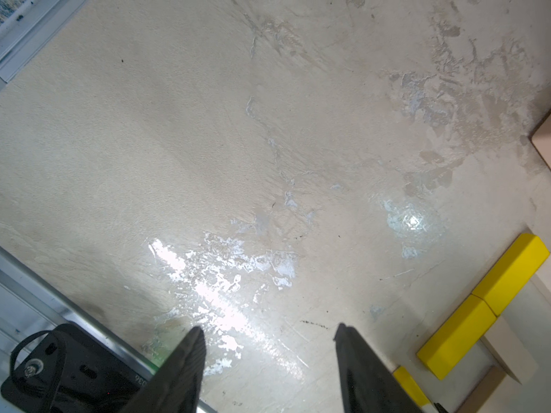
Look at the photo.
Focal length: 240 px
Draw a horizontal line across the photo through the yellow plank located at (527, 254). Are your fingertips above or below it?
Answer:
Below.
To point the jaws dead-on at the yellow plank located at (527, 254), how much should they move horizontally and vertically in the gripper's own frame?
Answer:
0.273 metres to the right / 0.073 metres down.
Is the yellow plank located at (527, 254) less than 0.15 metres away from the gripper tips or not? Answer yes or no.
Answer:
No.
